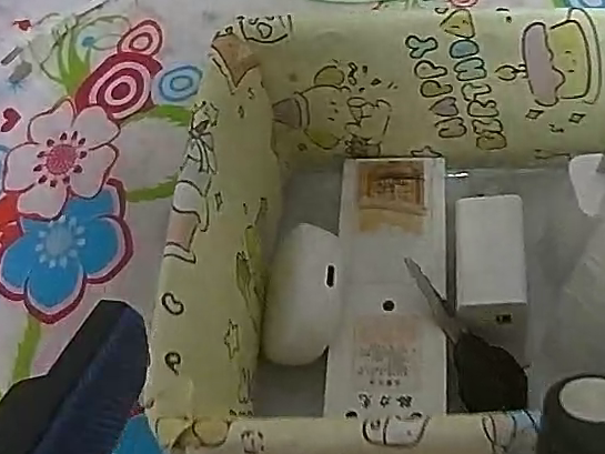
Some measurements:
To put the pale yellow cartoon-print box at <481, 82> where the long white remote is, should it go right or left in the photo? left
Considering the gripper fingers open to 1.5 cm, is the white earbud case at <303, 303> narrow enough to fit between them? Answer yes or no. no
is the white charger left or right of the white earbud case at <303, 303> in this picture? right
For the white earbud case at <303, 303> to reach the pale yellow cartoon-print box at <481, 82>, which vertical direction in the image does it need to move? up
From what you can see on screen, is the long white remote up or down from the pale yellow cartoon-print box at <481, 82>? down
